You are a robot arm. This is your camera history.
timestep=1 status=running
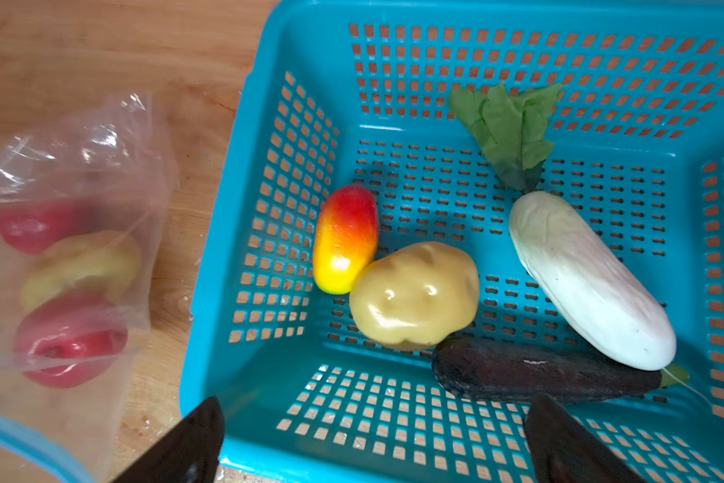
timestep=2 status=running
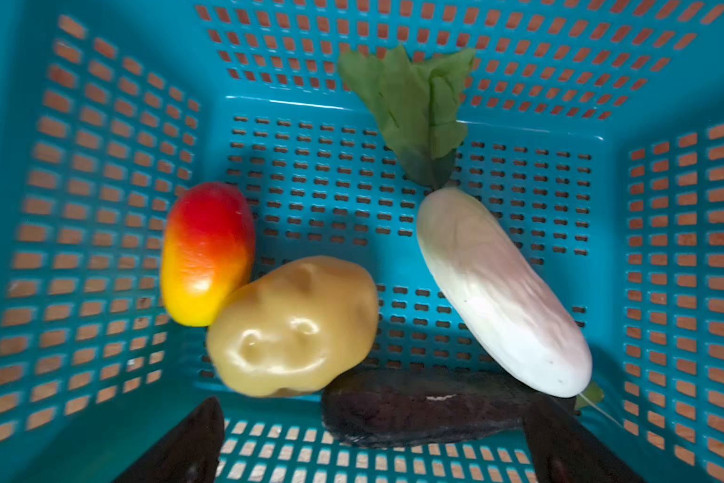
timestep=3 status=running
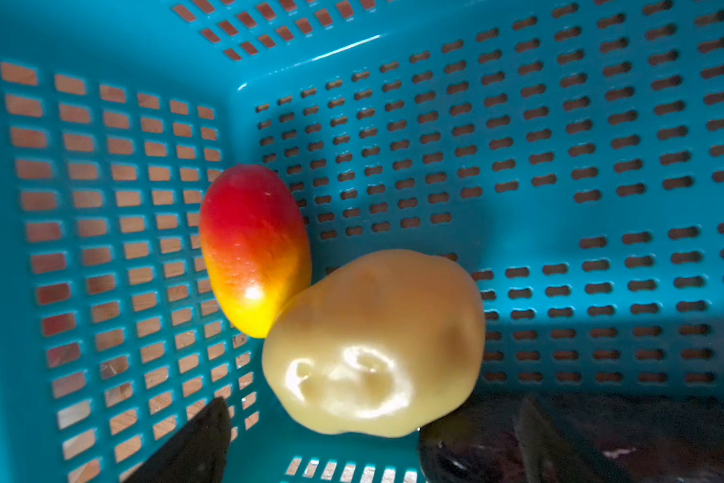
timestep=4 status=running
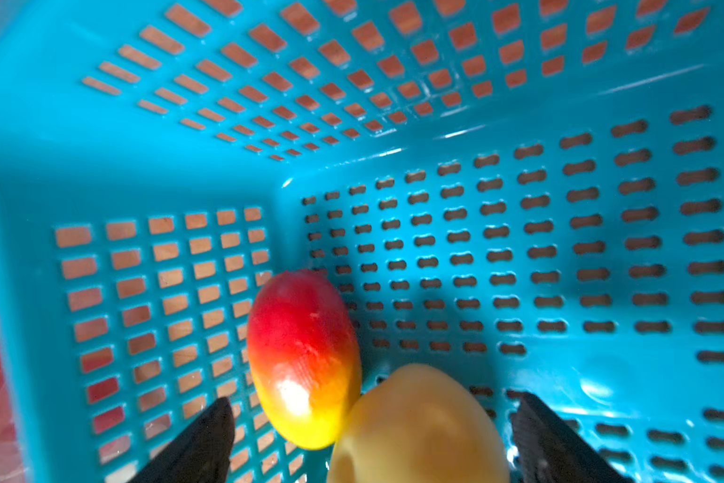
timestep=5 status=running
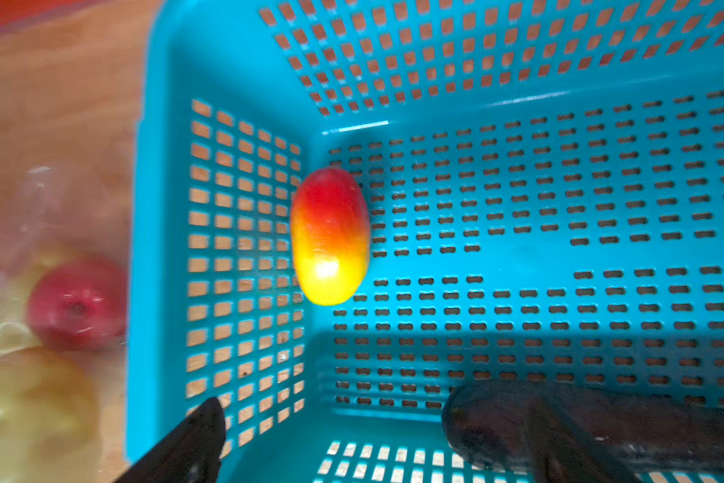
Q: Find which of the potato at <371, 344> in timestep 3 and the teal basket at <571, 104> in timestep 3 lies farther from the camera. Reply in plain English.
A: Comparing how far the potato at <371, 344> in timestep 3 and the teal basket at <571, 104> in timestep 3 are from the camera, the farther is the teal basket.
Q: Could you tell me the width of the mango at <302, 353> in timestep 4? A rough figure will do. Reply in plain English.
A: The real-world width of the mango at <302, 353> in timestep 4 is close to 5 cm.
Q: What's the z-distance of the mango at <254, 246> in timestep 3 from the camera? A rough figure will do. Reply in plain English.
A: The estimated depth of the mango at <254, 246> in timestep 3 from the camera is 14 cm.
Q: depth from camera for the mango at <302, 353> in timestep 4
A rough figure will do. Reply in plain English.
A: The z-distance from the camera to the mango at <302, 353> in timestep 4 is 13 cm.
